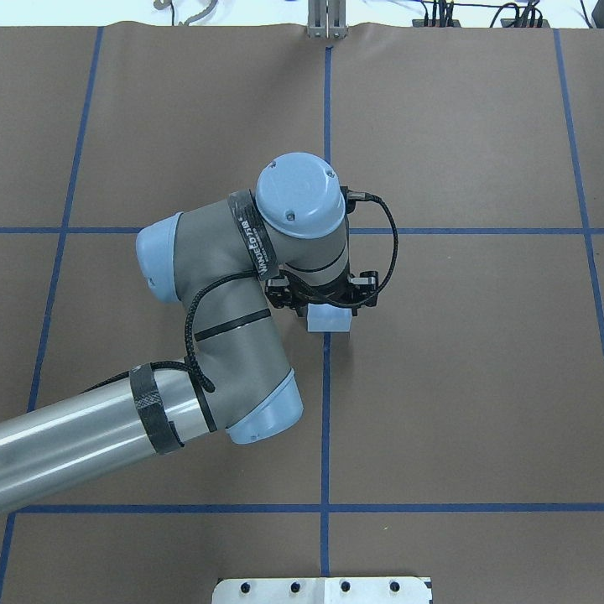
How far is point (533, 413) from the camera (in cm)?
80.0
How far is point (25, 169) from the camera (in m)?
0.934
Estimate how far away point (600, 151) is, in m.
0.953
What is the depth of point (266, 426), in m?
0.527
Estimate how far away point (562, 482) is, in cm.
77.2
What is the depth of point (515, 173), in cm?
93.8
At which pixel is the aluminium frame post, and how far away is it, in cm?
(326, 18), 99.2 cm
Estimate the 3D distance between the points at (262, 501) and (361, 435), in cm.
15.3
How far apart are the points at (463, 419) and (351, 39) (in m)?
0.675
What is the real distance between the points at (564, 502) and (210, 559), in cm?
45.8
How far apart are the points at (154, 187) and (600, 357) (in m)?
0.716
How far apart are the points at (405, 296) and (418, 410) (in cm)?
16.8
